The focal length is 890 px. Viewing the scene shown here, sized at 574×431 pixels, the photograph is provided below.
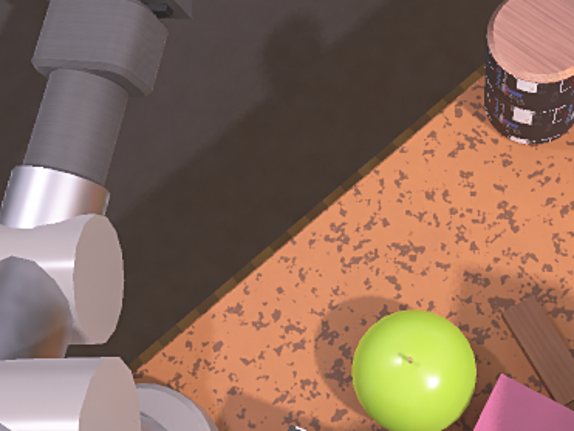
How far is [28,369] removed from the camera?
1.476ft

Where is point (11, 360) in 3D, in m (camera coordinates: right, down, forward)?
(-0.139, 0.073, 0.465)

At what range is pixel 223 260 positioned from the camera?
1.51 metres

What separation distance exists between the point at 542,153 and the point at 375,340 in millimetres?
210

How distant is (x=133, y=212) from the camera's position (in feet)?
3.94

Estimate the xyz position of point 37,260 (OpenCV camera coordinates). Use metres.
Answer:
(-0.154, 0.028, 0.567)

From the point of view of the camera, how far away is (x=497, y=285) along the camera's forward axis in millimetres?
645

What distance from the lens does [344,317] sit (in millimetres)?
658

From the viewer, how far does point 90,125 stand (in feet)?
2.00

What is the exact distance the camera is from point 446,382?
0.56 m

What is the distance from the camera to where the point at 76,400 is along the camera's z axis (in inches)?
16.79

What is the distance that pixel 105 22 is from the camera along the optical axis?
24.24 inches

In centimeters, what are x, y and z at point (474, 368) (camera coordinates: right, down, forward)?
(12.2, 10.0, 58.0)
